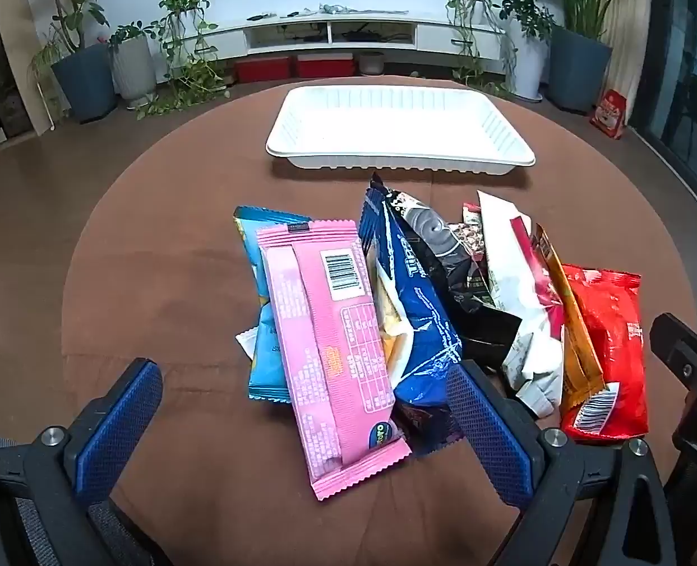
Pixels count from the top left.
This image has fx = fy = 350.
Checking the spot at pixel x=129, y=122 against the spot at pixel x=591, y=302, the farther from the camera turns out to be the spot at pixel x=129, y=122.
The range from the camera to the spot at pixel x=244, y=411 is 18.0 cm.
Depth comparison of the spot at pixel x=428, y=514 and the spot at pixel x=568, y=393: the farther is the spot at pixel x=568, y=393.
